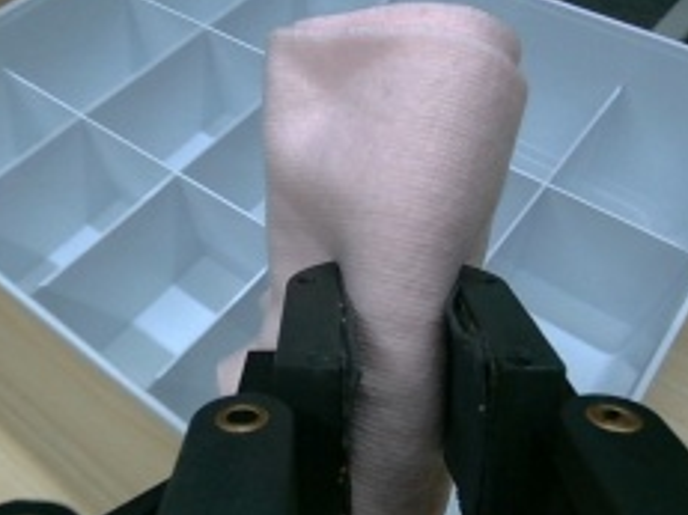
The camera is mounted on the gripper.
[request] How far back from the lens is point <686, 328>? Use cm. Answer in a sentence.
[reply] The camera is separated from point <686, 328> by 27.9 cm.
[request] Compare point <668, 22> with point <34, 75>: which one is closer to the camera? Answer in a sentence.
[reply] Depth-wise, of point <668, 22> and point <34, 75>, the nearer is point <34, 75>.
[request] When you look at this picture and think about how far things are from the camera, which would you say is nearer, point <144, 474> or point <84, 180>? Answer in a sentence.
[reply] Between point <84, 180> and point <144, 474>, the nearer to the camera turns out to be point <144, 474>.
